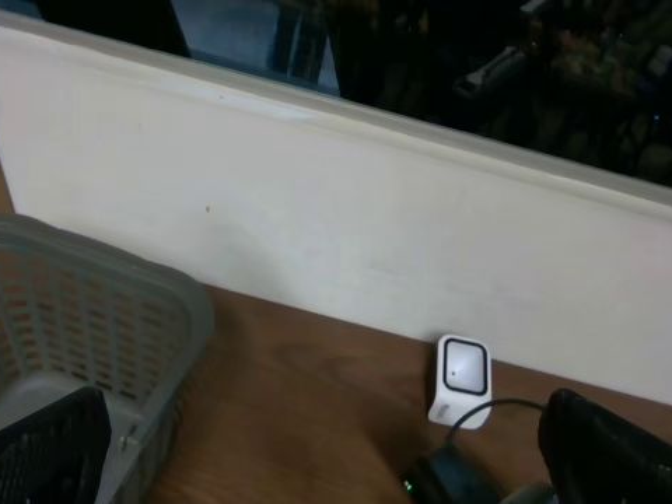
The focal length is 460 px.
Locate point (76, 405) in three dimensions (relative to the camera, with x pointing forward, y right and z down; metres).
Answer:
(0.087, -0.051, 0.030)

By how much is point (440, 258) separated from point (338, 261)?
0.162m

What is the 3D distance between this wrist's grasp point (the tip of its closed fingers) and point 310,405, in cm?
63.3

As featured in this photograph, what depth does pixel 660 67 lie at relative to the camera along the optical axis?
553 mm

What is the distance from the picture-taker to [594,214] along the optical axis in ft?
2.059

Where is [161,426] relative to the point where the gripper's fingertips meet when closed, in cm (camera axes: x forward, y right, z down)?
(32.7, -16.0, 13.1)

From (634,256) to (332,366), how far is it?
47.9 cm

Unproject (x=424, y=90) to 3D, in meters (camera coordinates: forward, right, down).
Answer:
(0.604, 0.117, -0.213)

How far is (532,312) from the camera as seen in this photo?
0.756m

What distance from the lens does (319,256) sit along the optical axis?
0.747 meters

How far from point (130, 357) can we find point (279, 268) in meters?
0.302

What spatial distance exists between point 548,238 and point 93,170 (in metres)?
0.693

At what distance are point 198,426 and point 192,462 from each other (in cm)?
5.1

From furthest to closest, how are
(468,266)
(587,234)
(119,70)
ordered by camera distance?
(468,266)
(587,234)
(119,70)

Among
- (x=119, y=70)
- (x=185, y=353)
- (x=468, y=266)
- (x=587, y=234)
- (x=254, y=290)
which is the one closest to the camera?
(x=185, y=353)

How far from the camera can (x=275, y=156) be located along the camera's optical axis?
0.640 meters

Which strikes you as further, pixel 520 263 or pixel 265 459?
pixel 520 263

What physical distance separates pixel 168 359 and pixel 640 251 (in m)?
0.647

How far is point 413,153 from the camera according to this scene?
1.991 feet

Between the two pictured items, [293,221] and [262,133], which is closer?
[262,133]

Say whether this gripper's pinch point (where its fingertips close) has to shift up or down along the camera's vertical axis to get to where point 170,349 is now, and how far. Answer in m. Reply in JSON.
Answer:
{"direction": "down", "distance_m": 0.073}

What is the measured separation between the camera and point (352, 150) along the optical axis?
0.617 metres

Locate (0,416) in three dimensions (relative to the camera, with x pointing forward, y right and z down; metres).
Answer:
(0.555, -0.424, 0.208)

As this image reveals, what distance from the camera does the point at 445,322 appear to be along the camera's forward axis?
0.799m

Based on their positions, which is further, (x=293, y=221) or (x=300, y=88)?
(x=293, y=221)

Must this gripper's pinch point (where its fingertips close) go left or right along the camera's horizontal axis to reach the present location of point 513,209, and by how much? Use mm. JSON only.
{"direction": "right", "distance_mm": 249}

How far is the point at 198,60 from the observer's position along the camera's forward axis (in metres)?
0.614
